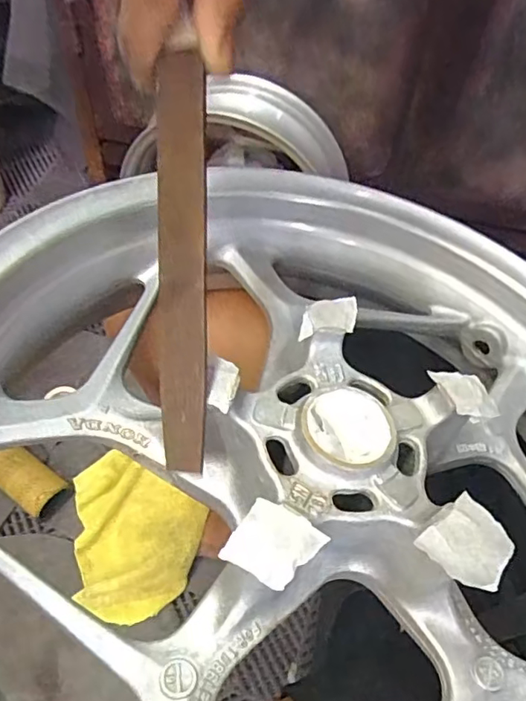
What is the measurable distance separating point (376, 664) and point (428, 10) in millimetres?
842

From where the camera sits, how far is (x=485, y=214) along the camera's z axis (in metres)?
1.039

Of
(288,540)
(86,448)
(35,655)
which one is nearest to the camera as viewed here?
(288,540)

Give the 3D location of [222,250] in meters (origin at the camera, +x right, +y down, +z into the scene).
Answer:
(-0.026, -0.059, 0.365)

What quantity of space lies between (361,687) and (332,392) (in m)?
0.174

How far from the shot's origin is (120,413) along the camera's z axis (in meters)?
0.271

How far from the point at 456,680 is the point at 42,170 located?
1.429m

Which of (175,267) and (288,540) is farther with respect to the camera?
(175,267)

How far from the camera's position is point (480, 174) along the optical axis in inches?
39.27

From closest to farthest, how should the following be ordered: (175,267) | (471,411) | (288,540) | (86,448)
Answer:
(288,540)
(175,267)
(471,411)
(86,448)

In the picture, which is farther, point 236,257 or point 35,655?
point 35,655

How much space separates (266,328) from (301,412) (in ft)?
0.559

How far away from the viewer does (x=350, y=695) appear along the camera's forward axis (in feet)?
0.915

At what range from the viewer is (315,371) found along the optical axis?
0.862 ft

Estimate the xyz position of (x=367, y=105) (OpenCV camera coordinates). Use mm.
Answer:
(168, -382, 982)

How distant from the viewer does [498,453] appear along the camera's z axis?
0.304 metres

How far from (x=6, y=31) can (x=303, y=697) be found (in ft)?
4.493

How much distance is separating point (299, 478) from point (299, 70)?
883 millimetres

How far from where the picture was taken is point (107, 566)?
0.714m

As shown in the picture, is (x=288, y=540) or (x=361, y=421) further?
(x=361, y=421)

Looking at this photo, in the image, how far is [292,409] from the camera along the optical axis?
0.790 ft

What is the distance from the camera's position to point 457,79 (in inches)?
36.08

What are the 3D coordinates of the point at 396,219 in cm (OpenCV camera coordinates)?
(8.3, -7.7, 36.8)
